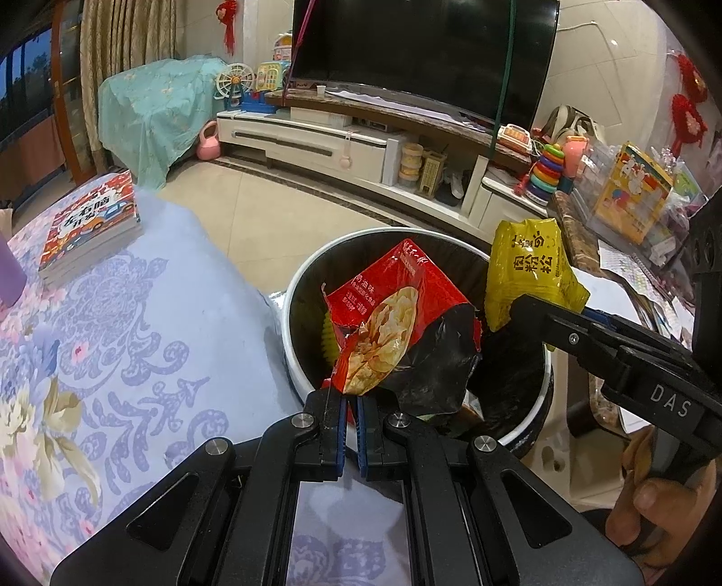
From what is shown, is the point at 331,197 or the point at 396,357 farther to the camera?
the point at 331,197

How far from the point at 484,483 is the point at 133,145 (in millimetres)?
1949

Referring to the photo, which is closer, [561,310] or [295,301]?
[561,310]

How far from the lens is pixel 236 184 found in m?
1.315

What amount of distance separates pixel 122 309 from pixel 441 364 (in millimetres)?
254

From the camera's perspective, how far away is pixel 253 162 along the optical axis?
1.461 metres

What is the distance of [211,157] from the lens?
148.5cm

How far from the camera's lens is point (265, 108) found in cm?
122.0

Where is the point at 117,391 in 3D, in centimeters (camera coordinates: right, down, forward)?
(-16.8, 7.0, 14.3)

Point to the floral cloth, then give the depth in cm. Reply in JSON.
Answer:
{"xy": [113, 361], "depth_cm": 15.6}

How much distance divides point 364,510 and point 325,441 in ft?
0.306

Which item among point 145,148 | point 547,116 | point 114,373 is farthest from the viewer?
point 145,148

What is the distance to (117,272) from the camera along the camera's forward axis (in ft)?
0.709

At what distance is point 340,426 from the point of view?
77mm

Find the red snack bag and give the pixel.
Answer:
(397, 316)

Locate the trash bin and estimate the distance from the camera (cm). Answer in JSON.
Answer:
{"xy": [298, 289], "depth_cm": 19.1}

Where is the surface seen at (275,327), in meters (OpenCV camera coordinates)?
(-0.054, 0.023, 0.204)

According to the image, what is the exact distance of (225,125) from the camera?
1.345 meters

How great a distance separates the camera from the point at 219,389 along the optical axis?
15.6 cm

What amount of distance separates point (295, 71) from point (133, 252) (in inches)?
53.11
